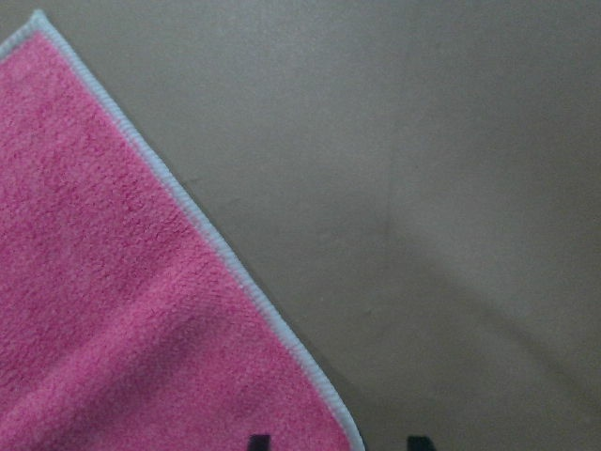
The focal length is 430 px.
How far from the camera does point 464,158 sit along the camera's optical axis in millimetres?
177

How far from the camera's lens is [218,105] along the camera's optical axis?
0.623 feet

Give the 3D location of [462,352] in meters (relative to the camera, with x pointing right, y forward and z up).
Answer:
(0.063, 0.171, -0.051)

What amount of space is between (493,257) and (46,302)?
7.43 inches

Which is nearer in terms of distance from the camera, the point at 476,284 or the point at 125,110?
the point at 476,284

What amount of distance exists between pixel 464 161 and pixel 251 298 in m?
0.10

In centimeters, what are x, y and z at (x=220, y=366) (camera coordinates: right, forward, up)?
(-3.3, 17.8, -5.9)

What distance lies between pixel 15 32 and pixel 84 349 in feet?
0.49

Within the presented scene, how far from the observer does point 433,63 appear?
18.1cm

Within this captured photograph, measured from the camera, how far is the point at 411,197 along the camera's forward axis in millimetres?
178

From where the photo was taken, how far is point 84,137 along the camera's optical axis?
193 millimetres

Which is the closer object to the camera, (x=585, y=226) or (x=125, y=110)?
(x=585, y=226)

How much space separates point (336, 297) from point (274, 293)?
0.084ft

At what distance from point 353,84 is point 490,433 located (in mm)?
150

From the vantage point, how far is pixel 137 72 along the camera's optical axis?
195mm

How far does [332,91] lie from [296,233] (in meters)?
0.06

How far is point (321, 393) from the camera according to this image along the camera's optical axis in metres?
0.17

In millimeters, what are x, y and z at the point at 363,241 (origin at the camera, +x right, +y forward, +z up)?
(26, 179, -7)

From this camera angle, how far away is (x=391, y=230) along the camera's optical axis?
178 mm

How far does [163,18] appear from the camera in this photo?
0.20 m
